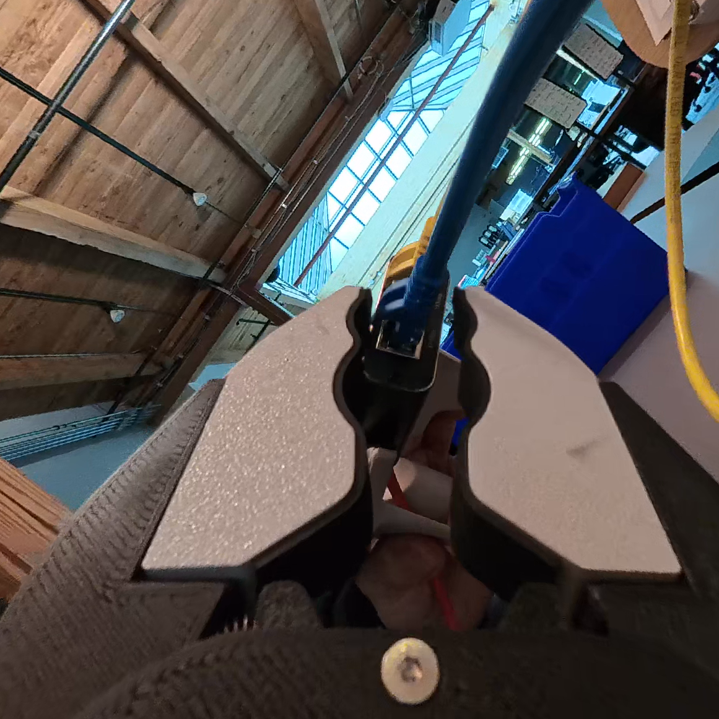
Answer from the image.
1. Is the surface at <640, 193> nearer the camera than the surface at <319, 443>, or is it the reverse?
surface at <319, 443>
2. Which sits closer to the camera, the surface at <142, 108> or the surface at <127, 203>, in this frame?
surface at <142, 108>
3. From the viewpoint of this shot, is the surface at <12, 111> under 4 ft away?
Nope
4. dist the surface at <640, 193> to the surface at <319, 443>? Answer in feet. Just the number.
2.4
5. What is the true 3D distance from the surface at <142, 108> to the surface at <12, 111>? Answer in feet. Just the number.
2.9
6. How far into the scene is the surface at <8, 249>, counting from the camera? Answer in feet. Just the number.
11.5
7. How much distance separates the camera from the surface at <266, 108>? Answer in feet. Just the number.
15.6
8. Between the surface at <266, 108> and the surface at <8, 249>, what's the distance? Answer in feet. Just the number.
8.3
